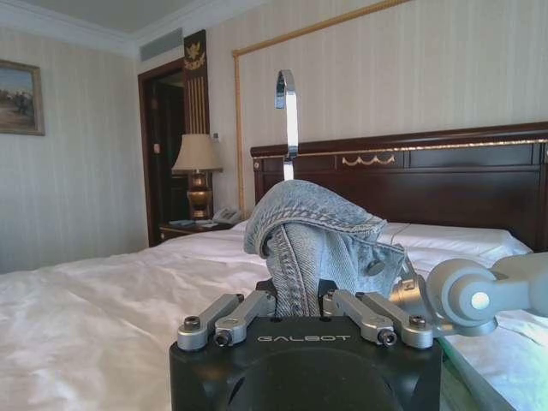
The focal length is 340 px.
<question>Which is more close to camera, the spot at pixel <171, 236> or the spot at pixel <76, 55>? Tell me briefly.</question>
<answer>Closer: the spot at pixel <171, 236></answer>
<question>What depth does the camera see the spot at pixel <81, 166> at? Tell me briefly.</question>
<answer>About 3.34 meters.</answer>
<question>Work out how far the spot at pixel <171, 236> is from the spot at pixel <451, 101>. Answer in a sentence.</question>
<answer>It comes to 2.09 meters.</answer>
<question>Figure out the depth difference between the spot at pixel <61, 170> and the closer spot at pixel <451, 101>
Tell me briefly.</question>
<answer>Approximately 1.36 meters.</answer>
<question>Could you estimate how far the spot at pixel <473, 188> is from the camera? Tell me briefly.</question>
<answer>1.80 meters.</answer>
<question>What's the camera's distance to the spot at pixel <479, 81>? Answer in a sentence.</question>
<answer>I'd estimate 1.75 meters.</answer>
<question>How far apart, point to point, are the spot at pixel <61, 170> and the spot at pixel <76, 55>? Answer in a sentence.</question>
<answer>The distance is about 1.14 meters.</answer>
